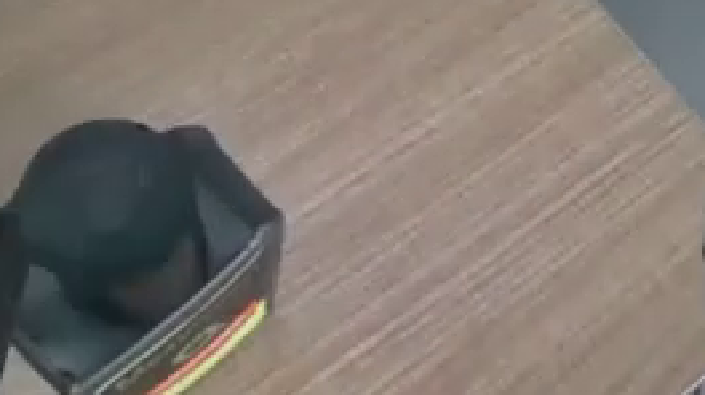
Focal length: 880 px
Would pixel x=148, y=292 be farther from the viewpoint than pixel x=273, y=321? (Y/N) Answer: N.
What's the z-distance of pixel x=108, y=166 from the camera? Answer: Approximately 0.153 m.
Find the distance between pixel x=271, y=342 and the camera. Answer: Approximately 0.285 m.
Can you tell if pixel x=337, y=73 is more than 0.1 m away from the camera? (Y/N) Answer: Y.
